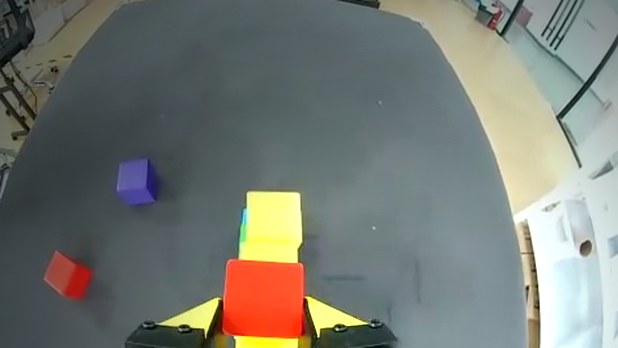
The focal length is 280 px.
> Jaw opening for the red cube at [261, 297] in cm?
Something like 3.1 centimeters.
